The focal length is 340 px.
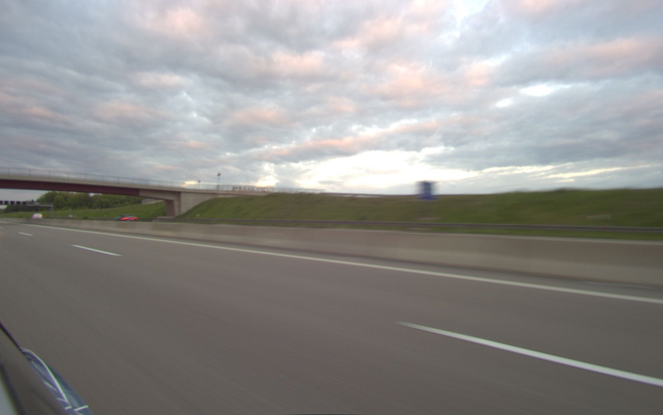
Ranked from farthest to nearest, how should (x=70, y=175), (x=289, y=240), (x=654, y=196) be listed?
(x=70, y=175) > (x=654, y=196) > (x=289, y=240)

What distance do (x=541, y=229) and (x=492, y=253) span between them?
17.9 metres

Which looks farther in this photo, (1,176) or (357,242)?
(1,176)

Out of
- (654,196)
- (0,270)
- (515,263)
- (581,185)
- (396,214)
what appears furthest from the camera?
(396,214)

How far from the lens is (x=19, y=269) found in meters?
9.42

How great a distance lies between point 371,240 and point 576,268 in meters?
5.29

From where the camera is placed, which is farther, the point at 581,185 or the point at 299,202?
the point at 299,202

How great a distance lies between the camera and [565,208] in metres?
27.3

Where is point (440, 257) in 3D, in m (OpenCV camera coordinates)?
(3.05, 1.33, 9.21)

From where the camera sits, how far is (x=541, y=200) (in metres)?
29.1

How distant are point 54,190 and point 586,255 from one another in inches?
2742

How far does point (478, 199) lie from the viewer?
33263 mm

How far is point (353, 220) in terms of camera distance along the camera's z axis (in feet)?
129

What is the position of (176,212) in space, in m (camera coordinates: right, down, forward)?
(-30.67, 1.16, 70.75)

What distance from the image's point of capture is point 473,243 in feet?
28.8

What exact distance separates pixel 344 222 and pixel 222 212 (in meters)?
29.8

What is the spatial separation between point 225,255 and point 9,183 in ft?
196

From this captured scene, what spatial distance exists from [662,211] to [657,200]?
1496 mm

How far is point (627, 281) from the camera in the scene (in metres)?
6.66

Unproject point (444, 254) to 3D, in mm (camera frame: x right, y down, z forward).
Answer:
(3166, 1239, 9257)

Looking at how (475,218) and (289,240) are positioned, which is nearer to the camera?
(289,240)

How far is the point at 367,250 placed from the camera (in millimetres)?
10900

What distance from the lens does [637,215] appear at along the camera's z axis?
78.0 feet
